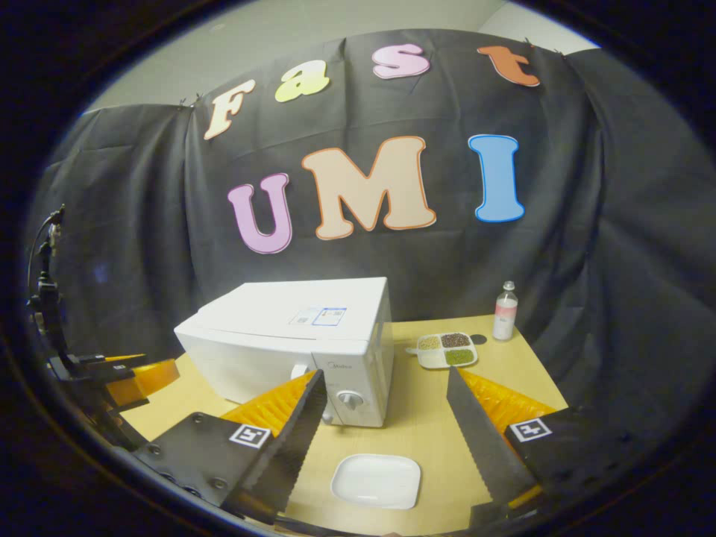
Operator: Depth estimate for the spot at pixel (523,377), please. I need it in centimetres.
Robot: 38.9 centimetres
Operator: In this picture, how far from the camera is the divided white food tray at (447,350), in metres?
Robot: 0.557 metres
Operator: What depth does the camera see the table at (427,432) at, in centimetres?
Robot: 32.9 centimetres
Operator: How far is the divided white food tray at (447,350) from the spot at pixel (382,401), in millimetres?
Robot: 267 millimetres
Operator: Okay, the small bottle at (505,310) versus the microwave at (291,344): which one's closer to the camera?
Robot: The microwave
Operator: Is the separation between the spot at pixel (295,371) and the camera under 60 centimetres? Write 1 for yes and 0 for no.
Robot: 1
